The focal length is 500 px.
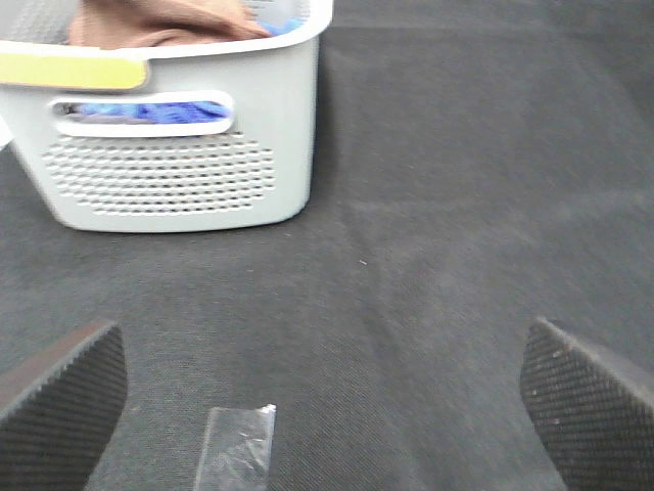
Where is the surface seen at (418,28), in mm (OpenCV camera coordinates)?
(113, -237, 617)

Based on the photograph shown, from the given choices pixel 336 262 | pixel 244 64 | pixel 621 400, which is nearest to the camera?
pixel 621 400

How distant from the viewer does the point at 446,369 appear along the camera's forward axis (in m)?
0.357

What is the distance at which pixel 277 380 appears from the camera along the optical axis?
1.186 ft

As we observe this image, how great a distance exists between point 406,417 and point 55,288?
29.6 cm

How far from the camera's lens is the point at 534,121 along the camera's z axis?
0.506m

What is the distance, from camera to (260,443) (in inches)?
13.29

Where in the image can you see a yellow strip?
(72, 70)

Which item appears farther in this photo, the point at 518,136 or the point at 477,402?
the point at 518,136

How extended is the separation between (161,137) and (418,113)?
0.288 meters

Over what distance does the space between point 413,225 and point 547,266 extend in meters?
0.110

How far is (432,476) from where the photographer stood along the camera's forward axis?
1.042 feet

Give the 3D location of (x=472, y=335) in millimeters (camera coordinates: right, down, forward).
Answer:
(108, 82, 371)

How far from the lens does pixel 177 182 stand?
36.8 cm

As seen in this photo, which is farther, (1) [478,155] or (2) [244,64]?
(1) [478,155]

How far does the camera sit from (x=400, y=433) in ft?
1.097

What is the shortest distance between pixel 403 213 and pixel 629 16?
0.407m

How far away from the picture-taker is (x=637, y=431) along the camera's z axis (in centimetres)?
8.3
